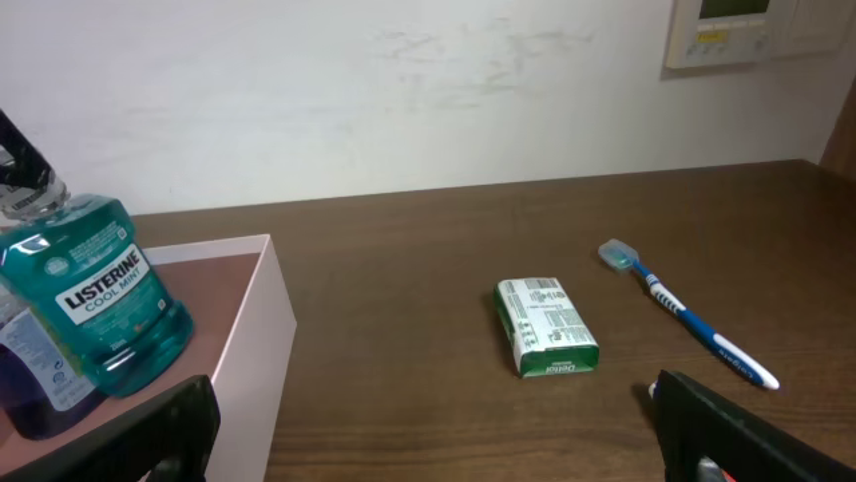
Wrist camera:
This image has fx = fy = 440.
<question>Coming at the bottle at (75, 268) from the side opposite the gripper: is that from the left or right in the image?</question>
<answer>left</answer>
<question>Gripper shoves the bottle at (75, 268) sideways, camera view: which way does it go, right or left?</question>
<answer>left</answer>
